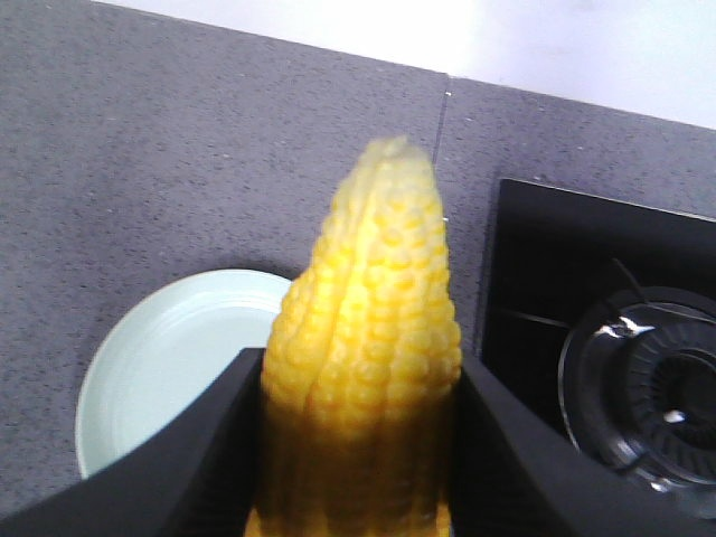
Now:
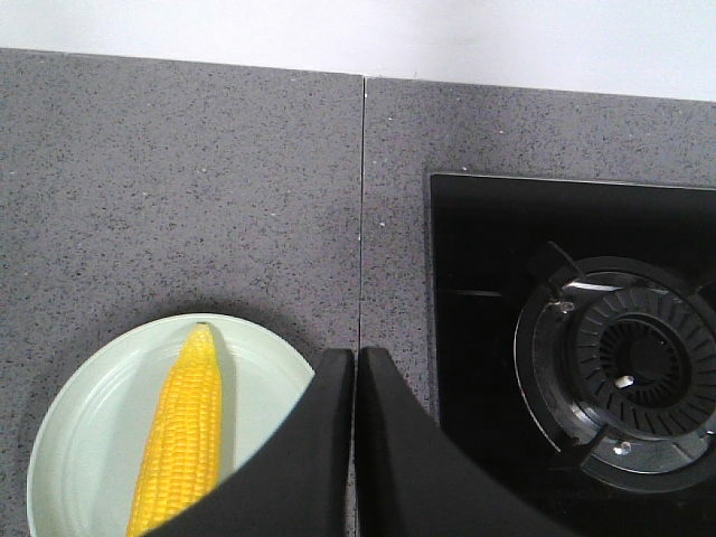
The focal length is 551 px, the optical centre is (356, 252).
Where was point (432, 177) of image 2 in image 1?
[502, 181]
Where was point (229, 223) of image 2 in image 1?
[299, 194]
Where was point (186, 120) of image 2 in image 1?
[274, 94]
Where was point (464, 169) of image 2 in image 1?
[537, 179]
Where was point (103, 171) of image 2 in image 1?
[192, 130]
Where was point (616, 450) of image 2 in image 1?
[655, 486]
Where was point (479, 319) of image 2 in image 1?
[528, 327]
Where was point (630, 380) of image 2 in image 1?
[680, 416]
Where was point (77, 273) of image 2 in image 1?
[155, 218]
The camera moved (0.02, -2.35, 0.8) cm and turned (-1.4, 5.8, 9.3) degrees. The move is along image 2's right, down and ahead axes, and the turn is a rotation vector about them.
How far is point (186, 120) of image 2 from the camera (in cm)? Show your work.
Match in image 1: (274, 94)
Lens distortion: small
With the camera's turn undone = (274, 94) rotated by (1.4, -5.8, -9.3) degrees = (189, 96)
Parallax in y = 96 - 120 = -24 px
Pixels from centre = 96 - 252 = -156 px
Depth = (focal length · move down - pixels from centre · move ahead) / parallax = (551 · (-2.35) - (-156) · 0.8) / (-24) = (-1294.85 - (-124.8)) / (-24) = -1170.05 / (-24) = 48.8 cm
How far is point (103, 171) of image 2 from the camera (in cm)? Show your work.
Match in image 1: (192, 130)
Lens distortion: small
With the camera's turn undone = (192, 130) rotated by (1.4, -5.8, -9.3) degrees = (109, 145)
Parallax in y = 145 - 171 = -26 px
Pixels from centre = 145 - 252 = -107 px
Depth = (focal length · move down - pixels from centre · move ahead) / parallax = (551 · (-2.35) - (-107) · 0.8) / (-26) = (-1294.85 - (-85.6)) / (-26) = -1209.25 / (-26) = 46.5 cm
